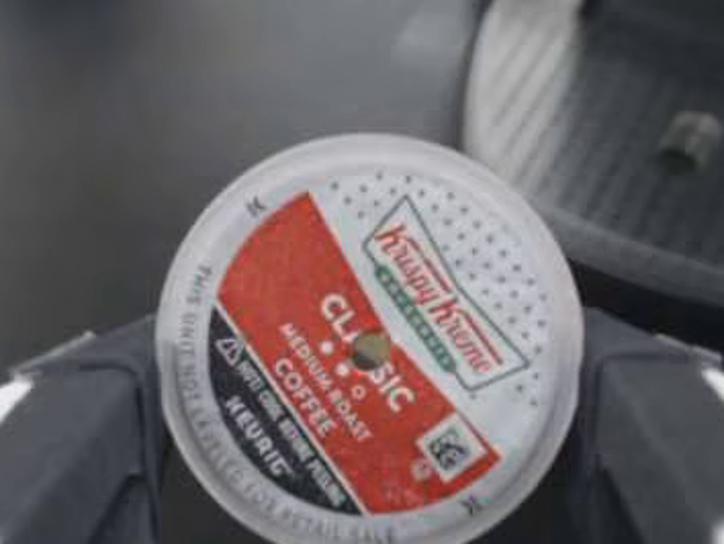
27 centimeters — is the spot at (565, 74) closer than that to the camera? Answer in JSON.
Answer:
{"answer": false}
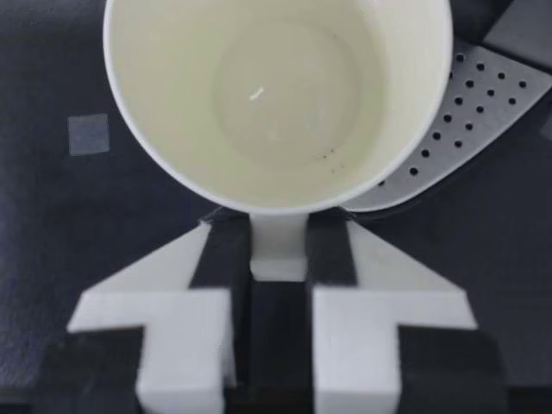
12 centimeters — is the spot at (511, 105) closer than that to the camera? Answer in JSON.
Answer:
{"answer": false}
